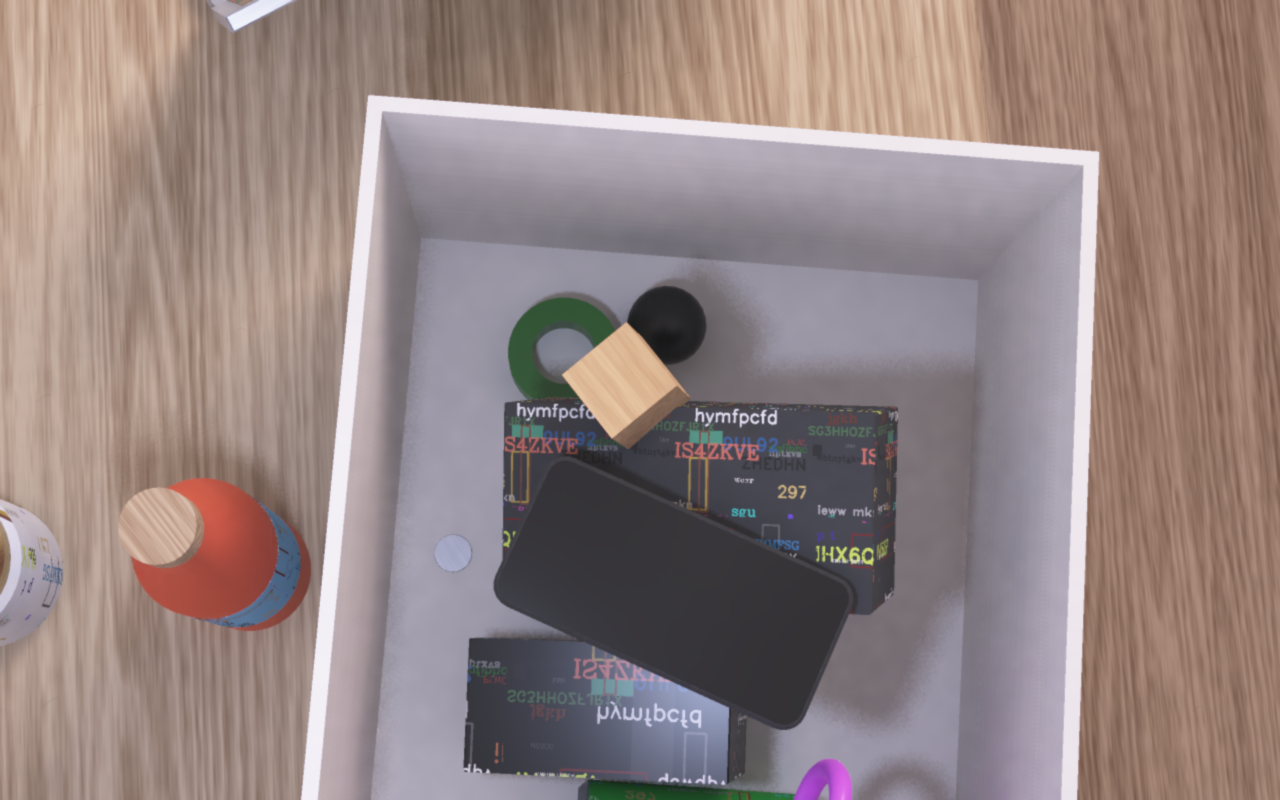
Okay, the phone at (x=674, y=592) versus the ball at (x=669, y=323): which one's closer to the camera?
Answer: The phone
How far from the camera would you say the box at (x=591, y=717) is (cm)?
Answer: 91.7 cm
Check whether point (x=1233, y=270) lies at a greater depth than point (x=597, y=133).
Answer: Yes
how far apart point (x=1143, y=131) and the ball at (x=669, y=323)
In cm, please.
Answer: 105.5 cm
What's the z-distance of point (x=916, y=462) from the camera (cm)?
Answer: 102.4 cm
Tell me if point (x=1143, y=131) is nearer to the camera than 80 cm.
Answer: No
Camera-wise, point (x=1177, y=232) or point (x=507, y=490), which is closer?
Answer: Point (x=507, y=490)
